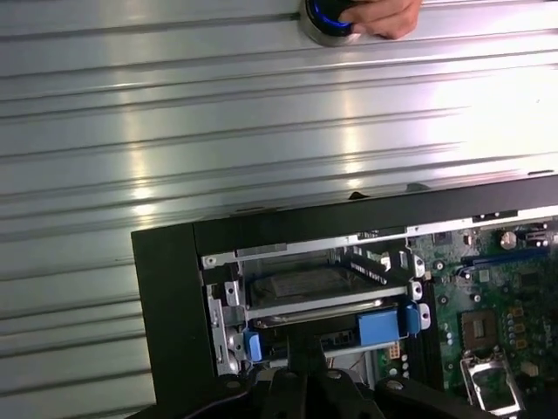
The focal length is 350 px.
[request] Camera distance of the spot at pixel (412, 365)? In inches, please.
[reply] Approximately 15.0 in.
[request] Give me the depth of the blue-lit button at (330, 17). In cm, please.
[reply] Looks like 35.4 cm.
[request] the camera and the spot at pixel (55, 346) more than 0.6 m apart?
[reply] no
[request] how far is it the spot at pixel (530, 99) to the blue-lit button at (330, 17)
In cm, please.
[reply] Roughly 26.1 cm.
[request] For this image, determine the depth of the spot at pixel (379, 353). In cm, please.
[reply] It's roughly 38.7 cm from the lens.
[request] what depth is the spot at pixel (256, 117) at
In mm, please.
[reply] I'd say 382 mm.
